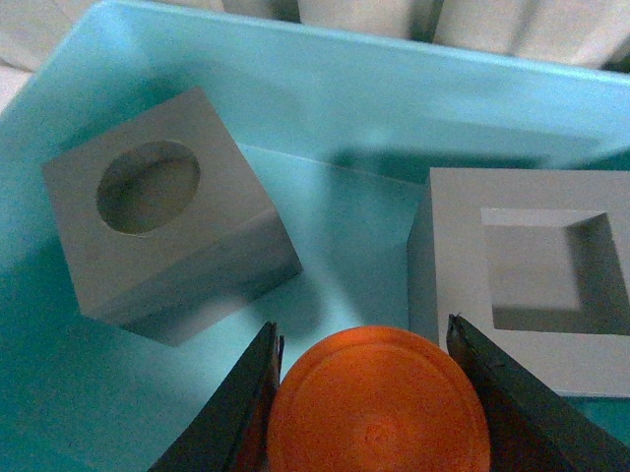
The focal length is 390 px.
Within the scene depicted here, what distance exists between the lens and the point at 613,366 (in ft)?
0.44

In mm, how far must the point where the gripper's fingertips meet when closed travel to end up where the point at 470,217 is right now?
93

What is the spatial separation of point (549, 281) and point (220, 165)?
0.494ft

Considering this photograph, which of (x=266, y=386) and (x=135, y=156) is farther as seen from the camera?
(x=135, y=156)

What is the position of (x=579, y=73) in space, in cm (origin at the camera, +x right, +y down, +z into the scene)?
(10.9, -6.9, 16.0)

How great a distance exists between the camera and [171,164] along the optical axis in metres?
0.20

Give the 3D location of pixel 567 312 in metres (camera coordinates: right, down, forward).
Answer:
(0.098, 0.028, 0.151)

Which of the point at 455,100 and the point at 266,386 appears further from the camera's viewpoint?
the point at 455,100

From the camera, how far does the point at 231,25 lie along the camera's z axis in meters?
0.20

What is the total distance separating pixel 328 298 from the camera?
238 mm

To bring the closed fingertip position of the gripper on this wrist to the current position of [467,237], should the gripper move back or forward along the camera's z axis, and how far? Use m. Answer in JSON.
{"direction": "forward", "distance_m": 0.062}

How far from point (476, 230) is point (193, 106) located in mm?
151

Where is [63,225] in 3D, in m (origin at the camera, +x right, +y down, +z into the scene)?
(-0.116, -0.007, 0.180)

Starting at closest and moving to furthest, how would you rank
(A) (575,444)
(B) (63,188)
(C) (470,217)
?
(A) (575,444) < (C) (470,217) < (B) (63,188)

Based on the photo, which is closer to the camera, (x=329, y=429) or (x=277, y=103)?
(x=329, y=429)

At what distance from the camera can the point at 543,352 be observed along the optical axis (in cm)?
14.0

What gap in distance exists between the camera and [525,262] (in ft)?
0.53

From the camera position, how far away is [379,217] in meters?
0.26

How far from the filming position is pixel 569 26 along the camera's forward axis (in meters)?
0.15

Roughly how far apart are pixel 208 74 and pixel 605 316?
237 millimetres

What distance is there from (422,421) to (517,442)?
17 millimetres

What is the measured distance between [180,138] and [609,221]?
0.20 m

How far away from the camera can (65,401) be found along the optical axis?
0.22m

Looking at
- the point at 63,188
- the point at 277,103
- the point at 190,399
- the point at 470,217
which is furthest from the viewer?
the point at 277,103

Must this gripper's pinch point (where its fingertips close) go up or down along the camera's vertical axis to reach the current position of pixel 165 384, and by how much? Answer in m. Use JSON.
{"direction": "down", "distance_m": 0.060}

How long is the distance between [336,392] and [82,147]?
0.19 metres

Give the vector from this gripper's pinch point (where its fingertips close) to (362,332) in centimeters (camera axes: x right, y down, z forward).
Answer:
(0.2, -0.3, -1.7)
